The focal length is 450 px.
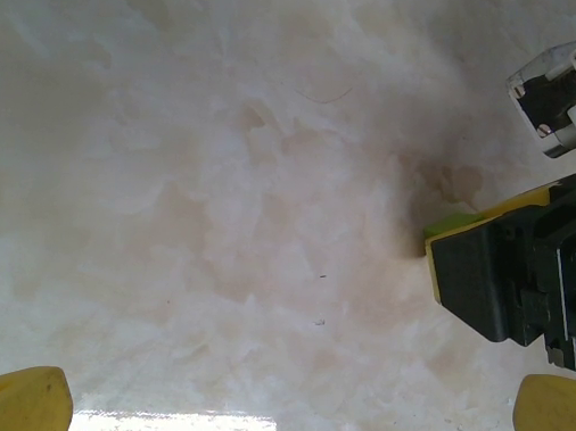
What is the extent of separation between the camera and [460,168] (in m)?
0.280

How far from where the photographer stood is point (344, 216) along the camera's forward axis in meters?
0.238

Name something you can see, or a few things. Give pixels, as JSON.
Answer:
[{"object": "lego", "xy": [450, 224]}]

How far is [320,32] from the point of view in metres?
0.221

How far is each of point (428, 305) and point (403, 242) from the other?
0.047 metres

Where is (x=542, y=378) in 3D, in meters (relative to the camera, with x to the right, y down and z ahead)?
(0.049, 0.032, 0.085)

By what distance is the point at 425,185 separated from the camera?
26.6 cm

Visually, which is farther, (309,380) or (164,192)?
(309,380)

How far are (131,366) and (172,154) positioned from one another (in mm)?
92

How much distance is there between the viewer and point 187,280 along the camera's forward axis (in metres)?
0.197

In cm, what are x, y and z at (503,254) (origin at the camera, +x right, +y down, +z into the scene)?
(9.8, 1.8, 20.1)

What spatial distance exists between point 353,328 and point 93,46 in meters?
0.185

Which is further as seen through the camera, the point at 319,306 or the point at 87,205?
the point at 319,306

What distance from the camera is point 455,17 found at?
0.266 m

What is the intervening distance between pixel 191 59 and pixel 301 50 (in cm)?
5.5

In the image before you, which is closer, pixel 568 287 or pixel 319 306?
pixel 568 287

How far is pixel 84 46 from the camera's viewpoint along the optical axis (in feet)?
0.557

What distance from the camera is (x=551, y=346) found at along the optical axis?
185mm
